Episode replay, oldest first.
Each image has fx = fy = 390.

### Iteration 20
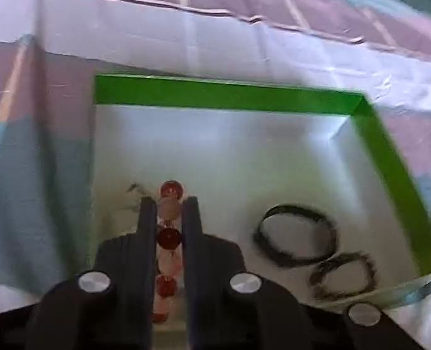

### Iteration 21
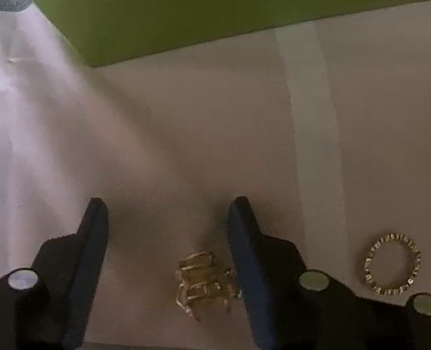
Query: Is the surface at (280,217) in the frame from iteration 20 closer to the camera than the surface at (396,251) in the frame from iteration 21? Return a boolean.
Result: False
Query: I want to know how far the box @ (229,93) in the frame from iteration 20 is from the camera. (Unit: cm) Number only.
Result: 33.8
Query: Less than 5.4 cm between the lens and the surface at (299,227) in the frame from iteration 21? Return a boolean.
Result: False
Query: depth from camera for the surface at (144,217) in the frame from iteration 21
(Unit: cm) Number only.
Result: 12.7
